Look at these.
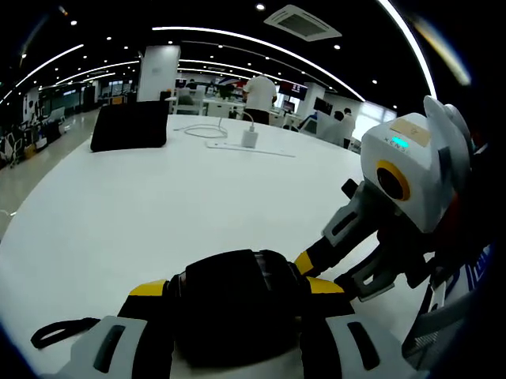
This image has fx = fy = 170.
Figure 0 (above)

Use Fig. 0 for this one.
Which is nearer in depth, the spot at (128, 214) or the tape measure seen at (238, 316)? the tape measure seen at (238, 316)
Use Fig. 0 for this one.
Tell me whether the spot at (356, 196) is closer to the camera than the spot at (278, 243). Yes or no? yes
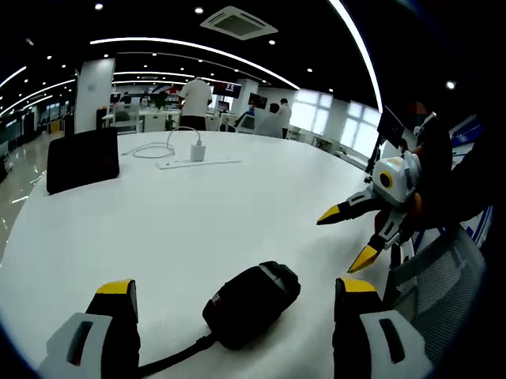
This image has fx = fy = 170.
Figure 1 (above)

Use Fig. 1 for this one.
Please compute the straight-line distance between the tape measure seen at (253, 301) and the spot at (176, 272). about 123 millimeters
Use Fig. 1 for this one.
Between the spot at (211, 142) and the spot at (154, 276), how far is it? about 750 millimeters
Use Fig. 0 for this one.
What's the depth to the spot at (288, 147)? about 659 millimeters
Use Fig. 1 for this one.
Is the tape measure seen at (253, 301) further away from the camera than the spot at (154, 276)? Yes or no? no
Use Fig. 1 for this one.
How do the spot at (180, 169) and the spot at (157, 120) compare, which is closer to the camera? the spot at (180, 169)
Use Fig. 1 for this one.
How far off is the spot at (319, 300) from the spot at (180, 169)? about 450 millimeters
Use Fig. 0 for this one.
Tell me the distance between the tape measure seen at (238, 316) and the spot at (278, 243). about 156 millimeters
